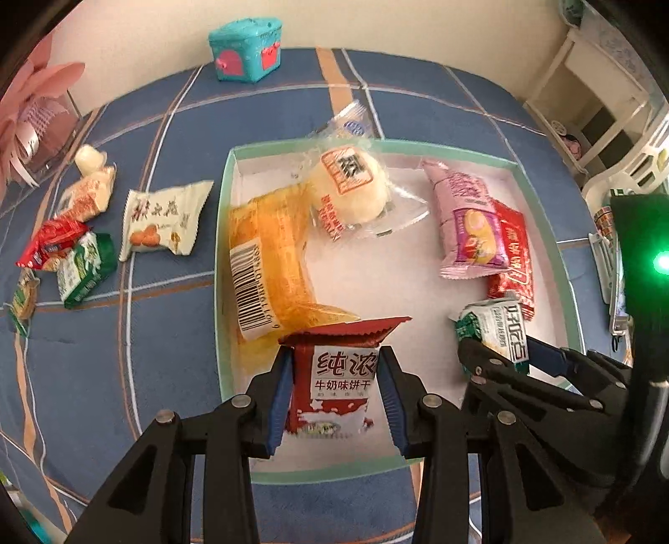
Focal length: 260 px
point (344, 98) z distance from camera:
0.24 m
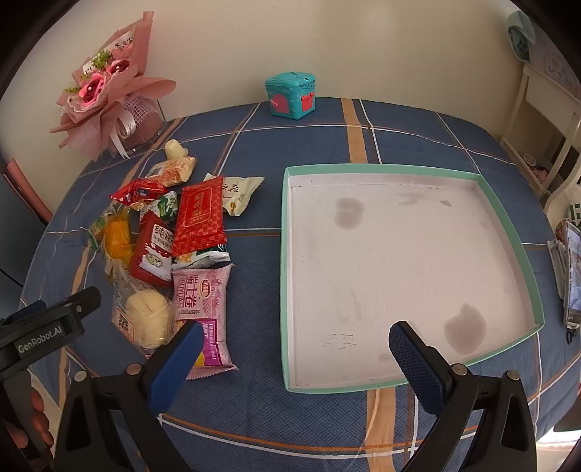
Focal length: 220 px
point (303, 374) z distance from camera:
0.17 m
